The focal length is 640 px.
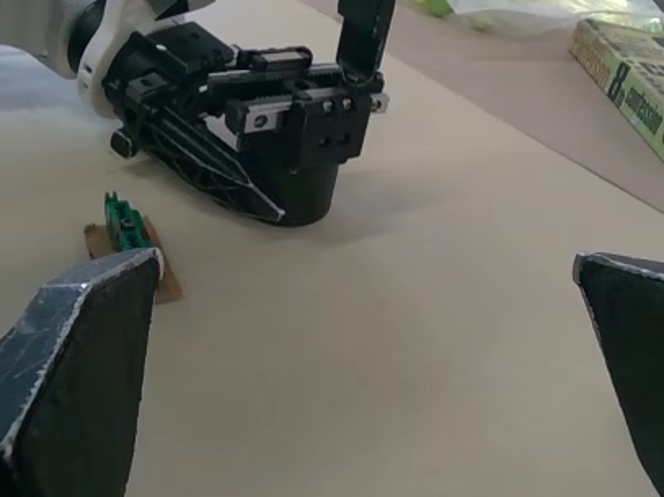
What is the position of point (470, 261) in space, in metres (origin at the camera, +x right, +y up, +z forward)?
(0.063, -0.006, 0.295)

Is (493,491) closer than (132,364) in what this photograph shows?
No

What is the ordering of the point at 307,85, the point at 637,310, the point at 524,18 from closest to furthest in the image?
1. the point at 637,310
2. the point at 307,85
3. the point at 524,18

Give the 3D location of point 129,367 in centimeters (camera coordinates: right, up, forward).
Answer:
(-2.8, -1.6, 9.0)

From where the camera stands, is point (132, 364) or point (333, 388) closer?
point (132, 364)

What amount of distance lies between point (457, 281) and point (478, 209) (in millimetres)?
68

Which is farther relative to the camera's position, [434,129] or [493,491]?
[434,129]

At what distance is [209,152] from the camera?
0.901 feet

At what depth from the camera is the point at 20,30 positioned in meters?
0.302

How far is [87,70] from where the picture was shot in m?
0.287

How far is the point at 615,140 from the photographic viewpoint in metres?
0.455

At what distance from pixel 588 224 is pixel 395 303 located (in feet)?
0.471

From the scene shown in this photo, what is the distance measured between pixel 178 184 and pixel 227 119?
5.9 cm

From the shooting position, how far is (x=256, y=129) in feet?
0.830

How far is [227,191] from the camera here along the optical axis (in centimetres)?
27.8

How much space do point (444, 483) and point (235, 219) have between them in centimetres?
14.4

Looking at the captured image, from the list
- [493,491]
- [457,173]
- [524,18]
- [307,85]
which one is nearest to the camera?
[493,491]

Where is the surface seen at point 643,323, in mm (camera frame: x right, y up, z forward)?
(42, -10, 87)

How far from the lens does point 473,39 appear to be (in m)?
0.595

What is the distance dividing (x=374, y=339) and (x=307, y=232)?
0.068 m

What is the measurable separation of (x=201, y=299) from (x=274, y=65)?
101mm

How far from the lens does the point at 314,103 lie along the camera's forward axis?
24.8cm

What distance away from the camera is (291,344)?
0.758 ft
